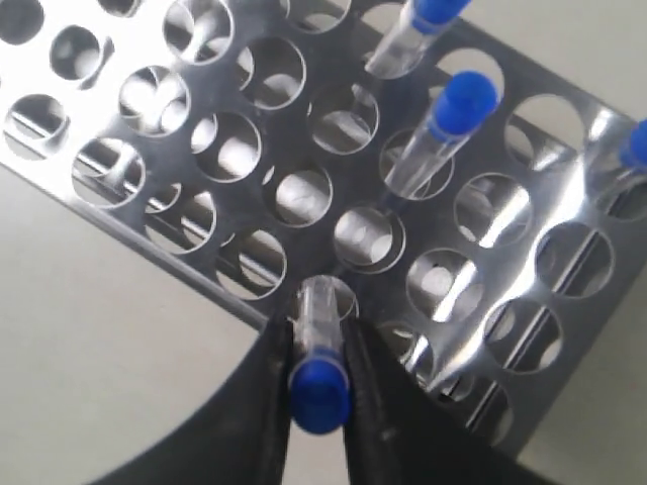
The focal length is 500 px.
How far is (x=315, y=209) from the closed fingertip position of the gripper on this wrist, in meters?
0.05

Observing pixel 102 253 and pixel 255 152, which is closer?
pixel 255 152

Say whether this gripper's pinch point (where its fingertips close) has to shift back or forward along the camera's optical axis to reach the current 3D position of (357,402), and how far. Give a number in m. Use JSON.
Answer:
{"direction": "back", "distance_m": 0.030}

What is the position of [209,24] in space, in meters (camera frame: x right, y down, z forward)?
(-0.035, -0.061, 0.155)

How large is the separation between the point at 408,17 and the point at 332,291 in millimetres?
74

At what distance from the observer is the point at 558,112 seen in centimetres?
23.0

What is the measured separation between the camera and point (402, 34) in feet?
0.44

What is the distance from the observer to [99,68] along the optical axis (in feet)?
0.51

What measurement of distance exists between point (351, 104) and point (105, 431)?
19.4 centimetres

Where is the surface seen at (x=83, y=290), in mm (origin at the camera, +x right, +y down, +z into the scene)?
(-114, 33, 239)

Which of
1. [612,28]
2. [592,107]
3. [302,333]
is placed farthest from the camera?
[612,28]

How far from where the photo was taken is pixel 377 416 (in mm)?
77

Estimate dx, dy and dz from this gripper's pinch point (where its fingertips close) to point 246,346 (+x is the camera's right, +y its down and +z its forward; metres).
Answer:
(-0.035, 0.027, 0.114)

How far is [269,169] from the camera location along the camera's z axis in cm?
15.3

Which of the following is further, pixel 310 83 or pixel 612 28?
pixel 612 28

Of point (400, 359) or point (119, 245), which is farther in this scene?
point (119, 245)

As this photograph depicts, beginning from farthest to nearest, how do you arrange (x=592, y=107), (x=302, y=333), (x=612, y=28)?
1. (x=612, y=28)
2. (x=592, y=107)
3. (x=302, y=333)

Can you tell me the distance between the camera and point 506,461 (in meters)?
0.07

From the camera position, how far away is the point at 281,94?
154 millimetres

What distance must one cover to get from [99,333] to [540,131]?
0.21 meters

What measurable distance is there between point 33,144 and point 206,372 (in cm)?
12.7

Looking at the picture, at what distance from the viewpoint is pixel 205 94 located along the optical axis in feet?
0.50

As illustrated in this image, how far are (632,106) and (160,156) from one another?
20.6cm

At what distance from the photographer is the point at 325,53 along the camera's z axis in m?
0.15

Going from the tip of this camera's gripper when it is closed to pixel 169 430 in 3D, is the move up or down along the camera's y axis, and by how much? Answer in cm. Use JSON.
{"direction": "down", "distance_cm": 6.6}

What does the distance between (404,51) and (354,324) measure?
3.06 inches

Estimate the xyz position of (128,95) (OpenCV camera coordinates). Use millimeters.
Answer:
(-60, -39, 157)
